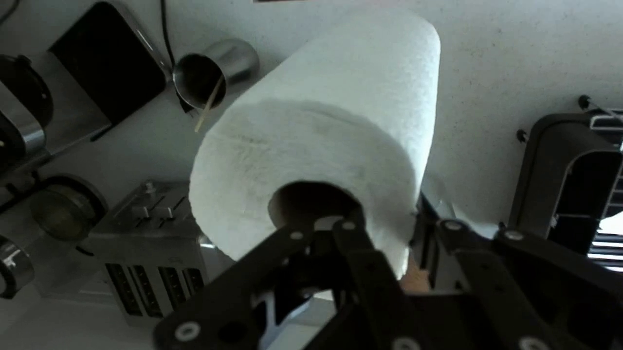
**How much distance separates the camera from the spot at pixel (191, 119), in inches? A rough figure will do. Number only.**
28

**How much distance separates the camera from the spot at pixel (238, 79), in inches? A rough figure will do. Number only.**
22

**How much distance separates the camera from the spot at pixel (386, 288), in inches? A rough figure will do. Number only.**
4

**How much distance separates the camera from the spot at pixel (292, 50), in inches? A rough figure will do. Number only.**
25

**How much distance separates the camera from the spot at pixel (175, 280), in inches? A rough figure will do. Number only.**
26

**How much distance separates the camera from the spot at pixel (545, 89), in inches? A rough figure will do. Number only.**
23

